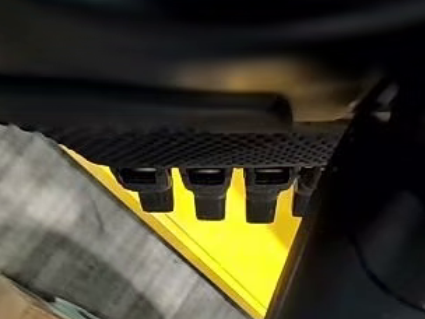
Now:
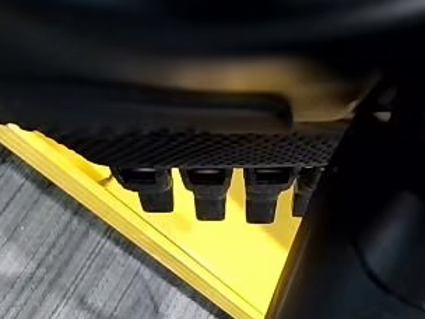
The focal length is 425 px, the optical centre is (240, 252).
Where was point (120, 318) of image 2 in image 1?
[63, 231]
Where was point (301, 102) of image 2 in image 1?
on the gripper
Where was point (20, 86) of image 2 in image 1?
on the gripper
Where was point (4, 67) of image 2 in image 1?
on the gripper
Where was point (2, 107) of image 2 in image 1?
on the gripper
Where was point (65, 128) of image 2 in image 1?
on the gripper
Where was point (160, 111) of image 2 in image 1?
on the gripper
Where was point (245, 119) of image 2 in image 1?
on the gripper
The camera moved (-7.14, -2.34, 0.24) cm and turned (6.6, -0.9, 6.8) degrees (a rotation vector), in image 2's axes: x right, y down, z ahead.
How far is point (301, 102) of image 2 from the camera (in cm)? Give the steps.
Match in image 1: it moves with the camera, so can't triangulate
Depth ≈ 6.1 cm
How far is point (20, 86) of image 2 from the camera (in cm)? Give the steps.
Match in image 1: it moves with the camera, so can't triangulate
Depth ≈ 6.0 cm
